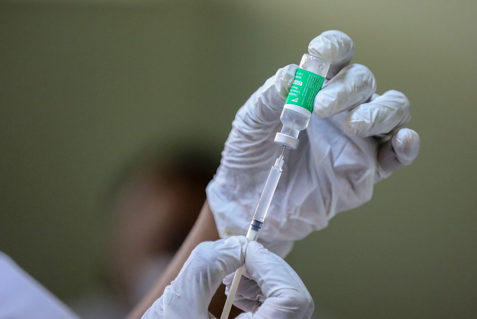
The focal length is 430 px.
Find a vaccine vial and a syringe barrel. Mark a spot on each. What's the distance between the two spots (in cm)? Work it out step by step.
Vaccine vial: pixel (301, 99), depth ≈ 22.4 cm
Syringe barrel: pixel (268, 191), depth ≈ 23.4 cm
Difference in the image plane ≈ 5.1 cm
Depth difference = 23.4 − 22.4 = 1.0 cm
Distance = √(difference in the image plane² + depth difference²) = √(5.1² + 1.0²) = 5.2 cm
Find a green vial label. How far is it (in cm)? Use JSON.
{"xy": [305, 89], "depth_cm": 22.4}
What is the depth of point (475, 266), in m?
0.321
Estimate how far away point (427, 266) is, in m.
0.336
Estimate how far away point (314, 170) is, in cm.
28.4
